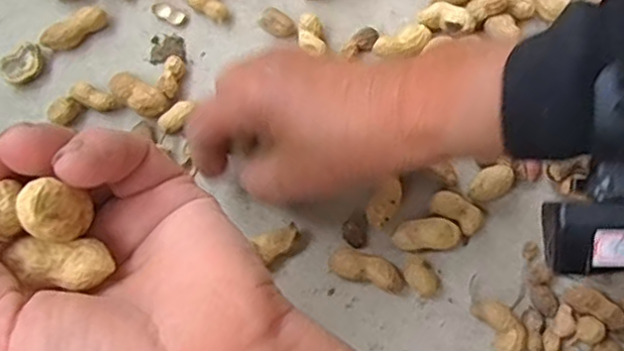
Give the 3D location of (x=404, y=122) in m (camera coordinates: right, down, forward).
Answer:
(0.036, -0.020, 0.251)

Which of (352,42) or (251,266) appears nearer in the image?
(251,266)

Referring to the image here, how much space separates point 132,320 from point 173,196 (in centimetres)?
4.5

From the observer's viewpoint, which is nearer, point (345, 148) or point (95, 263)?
point (95, 263)

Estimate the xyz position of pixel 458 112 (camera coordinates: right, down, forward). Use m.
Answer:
(0.054, -0.023, 0.241)

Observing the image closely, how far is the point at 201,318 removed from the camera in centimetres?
15.7

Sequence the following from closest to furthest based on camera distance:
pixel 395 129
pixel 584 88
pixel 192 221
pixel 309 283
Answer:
pixel 192 221 → pixel 584 88 → pixel 395 129 → pixel 309 283

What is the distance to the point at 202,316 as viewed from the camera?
0.158m

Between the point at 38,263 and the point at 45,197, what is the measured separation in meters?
0.027

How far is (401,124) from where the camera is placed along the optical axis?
25.1cm

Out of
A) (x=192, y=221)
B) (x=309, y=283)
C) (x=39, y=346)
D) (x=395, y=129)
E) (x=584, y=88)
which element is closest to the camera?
(x=39, y=346)

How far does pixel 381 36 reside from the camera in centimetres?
36.4

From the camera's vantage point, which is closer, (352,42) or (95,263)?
(95,263)

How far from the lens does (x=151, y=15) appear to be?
0.380m

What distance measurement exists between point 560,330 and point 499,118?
145 millimetres

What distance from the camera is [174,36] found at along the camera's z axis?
376mm

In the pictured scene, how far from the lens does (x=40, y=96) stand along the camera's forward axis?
36.7 cm

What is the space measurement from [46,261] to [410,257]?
20.1cm

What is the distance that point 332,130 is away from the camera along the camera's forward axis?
262 mm

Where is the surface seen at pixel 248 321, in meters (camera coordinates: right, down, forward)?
(-0.016, 0.036, 0.160)

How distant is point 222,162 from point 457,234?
125mm

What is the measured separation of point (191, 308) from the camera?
160mm

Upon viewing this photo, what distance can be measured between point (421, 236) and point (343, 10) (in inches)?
5.61
